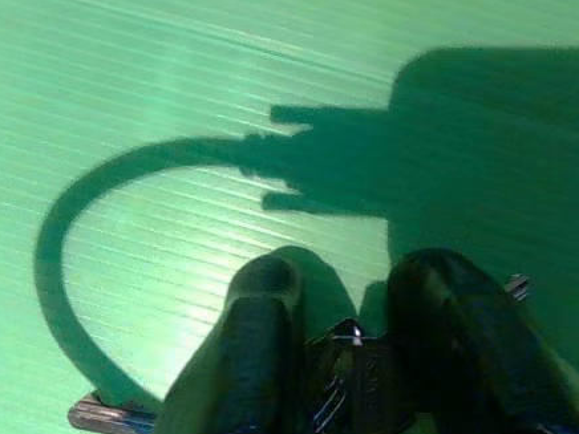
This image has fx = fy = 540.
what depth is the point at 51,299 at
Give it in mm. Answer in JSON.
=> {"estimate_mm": 116}
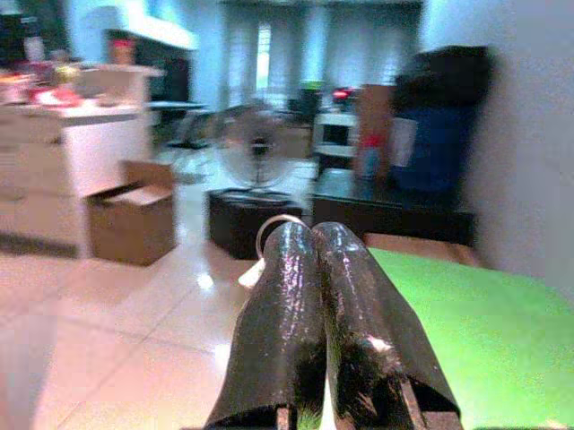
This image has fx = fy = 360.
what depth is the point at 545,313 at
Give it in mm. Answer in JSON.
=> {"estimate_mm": 602}
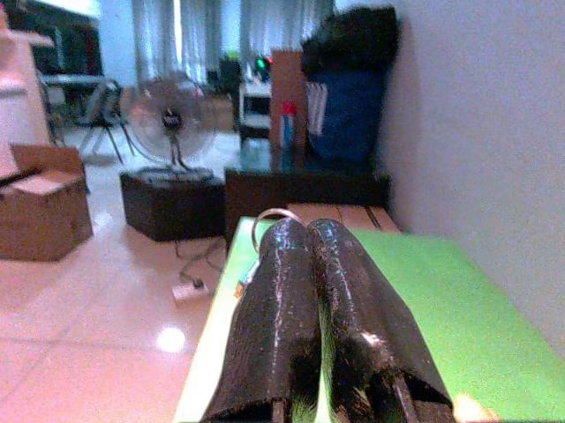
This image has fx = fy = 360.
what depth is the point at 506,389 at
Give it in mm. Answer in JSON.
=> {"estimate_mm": 390}
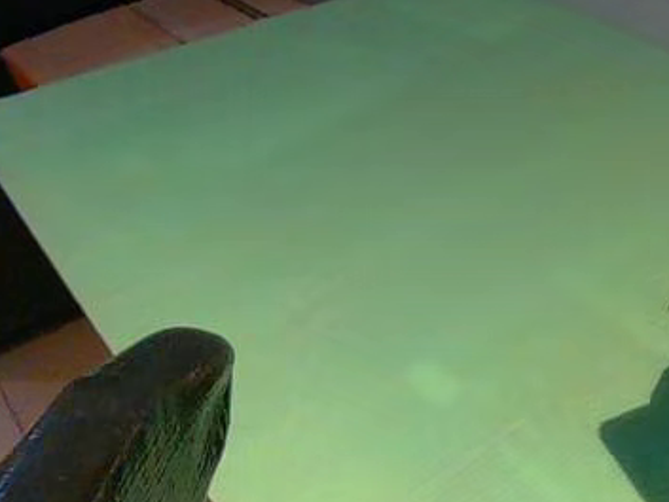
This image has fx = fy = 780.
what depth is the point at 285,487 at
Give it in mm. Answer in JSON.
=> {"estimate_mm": 293}
